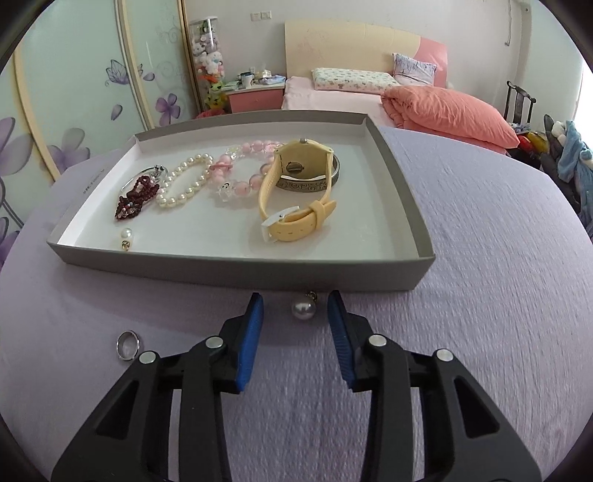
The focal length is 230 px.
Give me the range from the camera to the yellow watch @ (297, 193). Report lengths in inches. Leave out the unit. 7.3
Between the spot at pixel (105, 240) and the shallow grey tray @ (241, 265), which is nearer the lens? shallow grey tray @ (241, 265)
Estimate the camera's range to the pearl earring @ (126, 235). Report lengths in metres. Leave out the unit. 0.164
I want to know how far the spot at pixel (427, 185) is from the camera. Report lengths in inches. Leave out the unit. 7.7
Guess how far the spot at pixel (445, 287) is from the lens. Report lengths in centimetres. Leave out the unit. 12.7
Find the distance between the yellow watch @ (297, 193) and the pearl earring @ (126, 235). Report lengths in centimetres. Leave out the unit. 15.8
